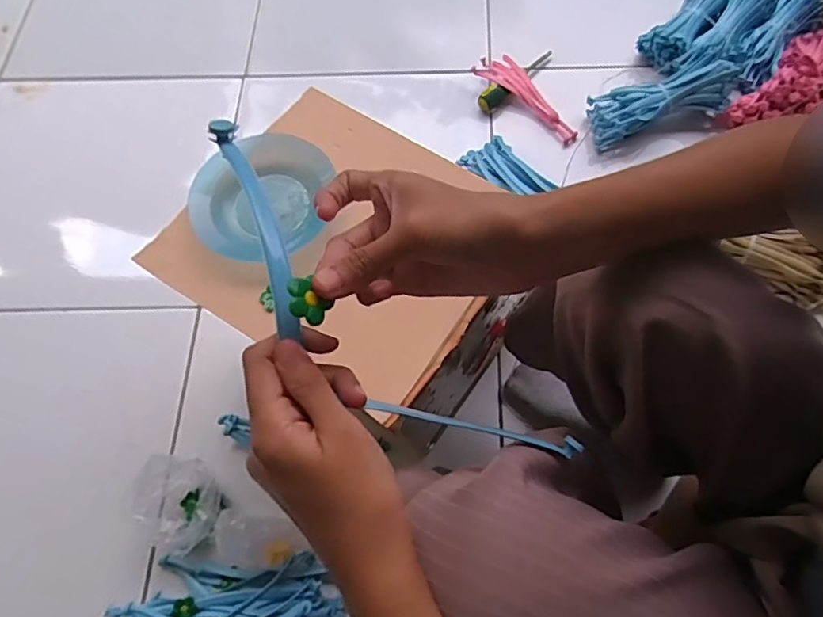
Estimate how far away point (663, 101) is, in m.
0.803
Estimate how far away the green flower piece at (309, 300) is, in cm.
25.3
